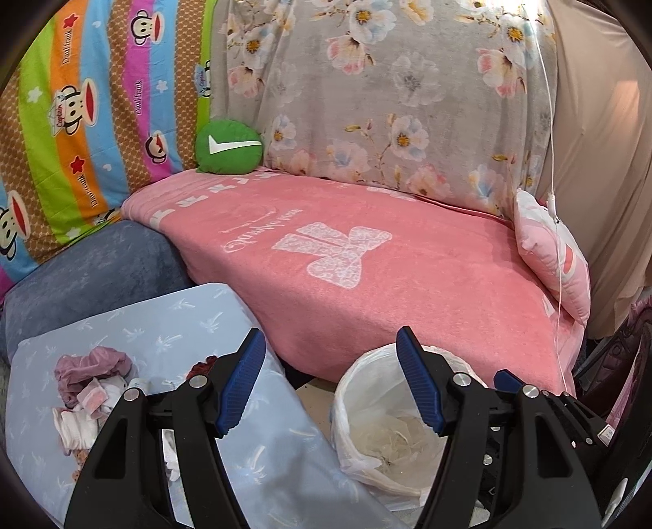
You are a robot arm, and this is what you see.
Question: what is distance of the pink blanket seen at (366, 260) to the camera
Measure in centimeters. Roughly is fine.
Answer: roughly 54cm

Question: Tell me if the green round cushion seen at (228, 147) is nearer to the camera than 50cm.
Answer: nope

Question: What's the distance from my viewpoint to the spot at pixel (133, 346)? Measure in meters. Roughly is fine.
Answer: roughly 0.32m

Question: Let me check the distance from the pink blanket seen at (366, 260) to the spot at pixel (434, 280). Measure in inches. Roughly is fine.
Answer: roughly 6in

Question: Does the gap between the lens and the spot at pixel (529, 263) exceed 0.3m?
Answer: yep

